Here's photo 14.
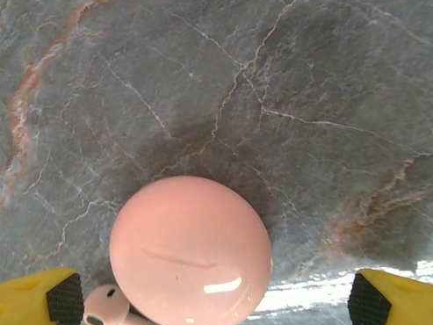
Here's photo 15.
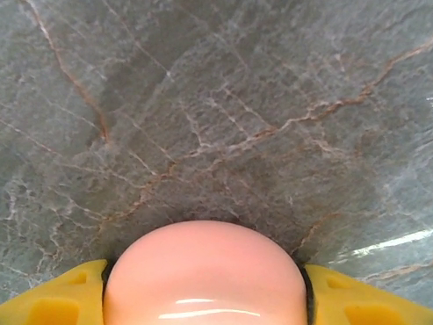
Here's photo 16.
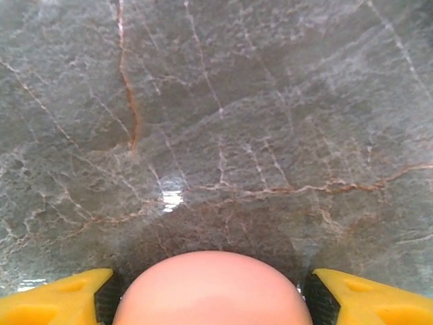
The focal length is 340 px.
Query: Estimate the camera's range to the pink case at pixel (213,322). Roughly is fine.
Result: 0.07 metres
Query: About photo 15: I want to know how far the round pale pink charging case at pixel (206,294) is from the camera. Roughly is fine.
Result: 0.07 metres
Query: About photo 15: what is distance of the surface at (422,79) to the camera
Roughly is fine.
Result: 0.07 metres
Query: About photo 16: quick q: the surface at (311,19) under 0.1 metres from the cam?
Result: Yes
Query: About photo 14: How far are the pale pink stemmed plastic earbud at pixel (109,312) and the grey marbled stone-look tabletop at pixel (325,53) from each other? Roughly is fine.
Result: 0.11 metres
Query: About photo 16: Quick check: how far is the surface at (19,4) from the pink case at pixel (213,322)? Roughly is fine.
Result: 0.07 metres
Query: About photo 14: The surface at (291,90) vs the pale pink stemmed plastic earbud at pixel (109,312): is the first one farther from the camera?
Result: No
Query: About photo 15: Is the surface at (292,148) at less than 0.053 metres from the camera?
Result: No
